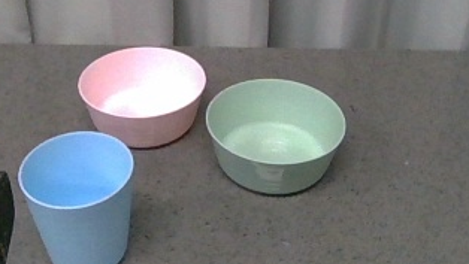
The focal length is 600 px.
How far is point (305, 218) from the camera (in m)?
0.468
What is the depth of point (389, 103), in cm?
60.9
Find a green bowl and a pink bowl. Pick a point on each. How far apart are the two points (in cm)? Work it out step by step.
Green bowl: at (277, 130), depth ~ 55.5 cm
Pink bowl: at (141, 93), depth ~ 60.9 cm
Difference across the image ~ 13.5 cm
Depth difference = 60.9 - 55.5 = 5.4 cm
Straight-line distance = sqrt(difference across the image**2 + depth difference**2) = sqrt(13.5**2 + 5.4**2) = 14.5 cm
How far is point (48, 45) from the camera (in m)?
0.717
